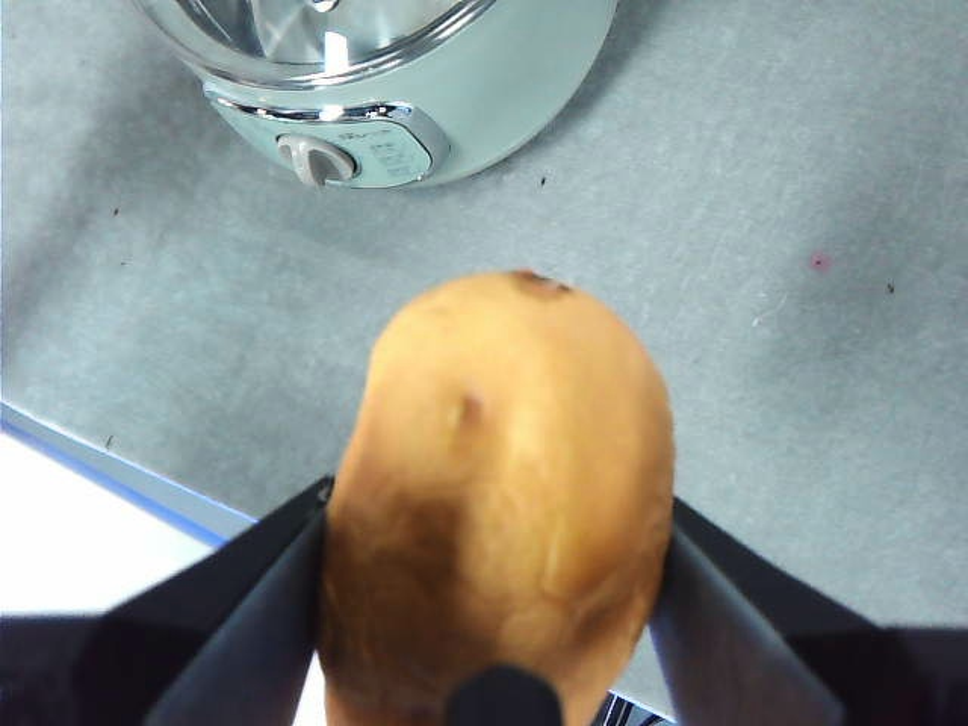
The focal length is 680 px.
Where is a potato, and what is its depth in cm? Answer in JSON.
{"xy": [499, 499], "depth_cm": 8.6}
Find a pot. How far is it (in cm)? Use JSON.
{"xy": [454, 89], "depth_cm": 32.0}
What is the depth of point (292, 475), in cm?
42.7
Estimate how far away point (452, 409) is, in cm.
8.9
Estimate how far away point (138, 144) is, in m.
0.485
